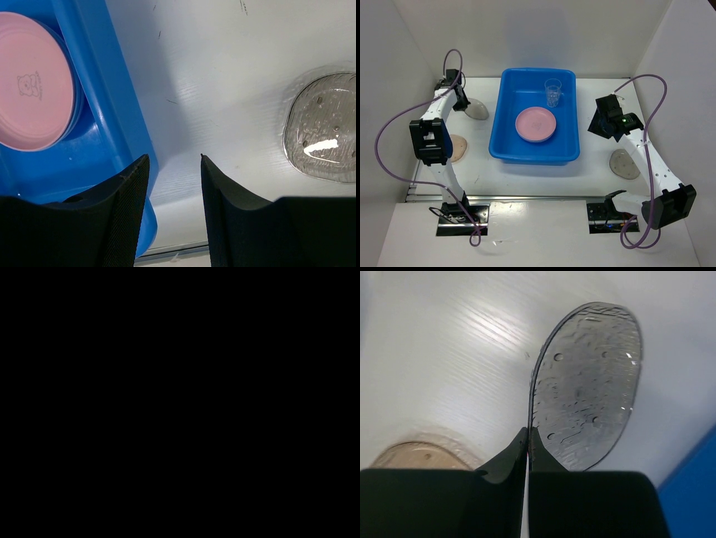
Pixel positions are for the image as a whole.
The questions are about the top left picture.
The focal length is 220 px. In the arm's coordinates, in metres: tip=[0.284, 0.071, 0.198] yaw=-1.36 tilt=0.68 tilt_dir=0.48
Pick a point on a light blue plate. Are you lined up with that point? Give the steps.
Light blue plate: pixel (78, 106)
Going straight down, the gripper lands at: (205, 117)
Gap right in the image: about -0.182 m
Gap up in the image: about 0.018 m
Image right, in the arm's axes = (cos(yaw), sin(yaw)) = (cos(-1.36), sin(-1.36)) = (0.209, -0.978)
Image up, in the arm's axes = (-sin(yaw), cos(yaw)) = (0.978, 0.209)
Move = gap right * image right + gap up * image up = -0.182 * (0.209, -0.978) + 0.018 * (0.978, 0.209) = (-0.020, 0.182) m
New position = tip + move = (0.284, 0.071) + (-0.020, 0.182) = (0.264, 0.253) m
Length of the move = sqrt((-0.020)^2 + 0.182^2) = 0.183 m
Lined up (within 0.02 m)? 0.183 >= 0.02, so no
